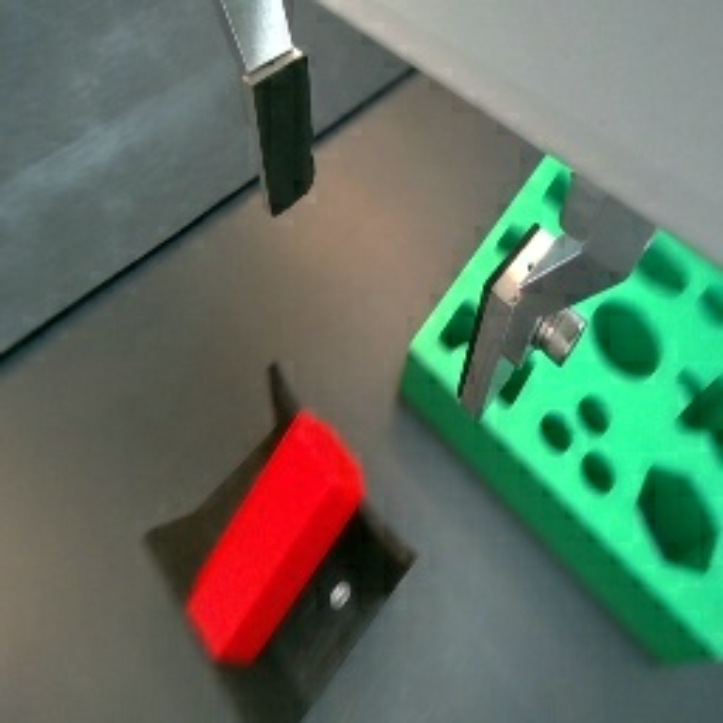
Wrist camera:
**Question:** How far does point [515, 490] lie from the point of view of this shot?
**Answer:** 308 mm

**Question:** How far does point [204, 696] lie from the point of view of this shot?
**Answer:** 264 mm

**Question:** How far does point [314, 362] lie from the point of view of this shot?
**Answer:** 358 mm

